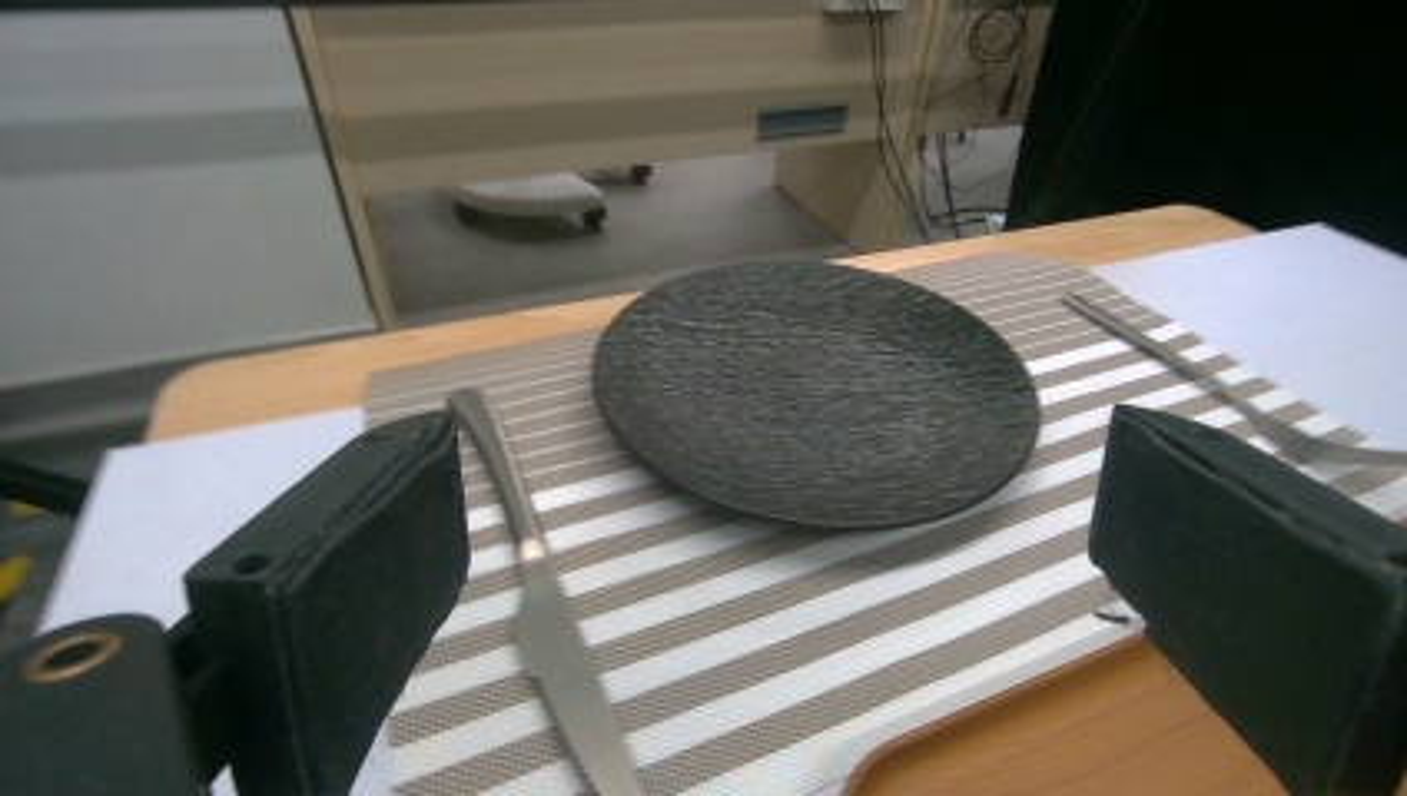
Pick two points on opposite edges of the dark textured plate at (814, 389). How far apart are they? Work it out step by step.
Actual span ≈ 19.9 cm
Opposite edges: (599, 350), (1032, 437)
Apparent span = √((1032 - 599)² + (437 - 350)²) = 442 px
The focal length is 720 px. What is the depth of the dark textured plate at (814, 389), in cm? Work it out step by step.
Distance = focal length × actual span / apparent span = 720 × 19.9 / 442 = 32.4 cm
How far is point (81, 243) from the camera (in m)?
1.109
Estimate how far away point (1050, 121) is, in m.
1.387
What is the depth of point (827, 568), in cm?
27.4
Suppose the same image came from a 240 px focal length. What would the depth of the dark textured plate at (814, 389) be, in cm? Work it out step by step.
Distance = focal length × actual span / apparent span = 240 × 19.9 / 442 = 10.8 cm
